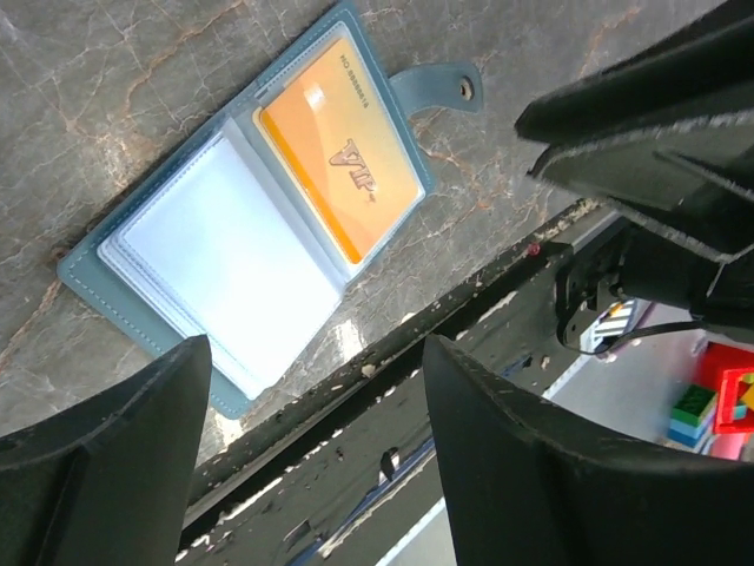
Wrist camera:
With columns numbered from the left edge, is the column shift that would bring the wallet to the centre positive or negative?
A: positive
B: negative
A

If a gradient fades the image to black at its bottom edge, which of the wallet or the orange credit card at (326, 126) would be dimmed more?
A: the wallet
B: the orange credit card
A

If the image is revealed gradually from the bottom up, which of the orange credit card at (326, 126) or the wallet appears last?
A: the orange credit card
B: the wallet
A

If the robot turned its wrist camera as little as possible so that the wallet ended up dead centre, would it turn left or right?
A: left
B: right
A

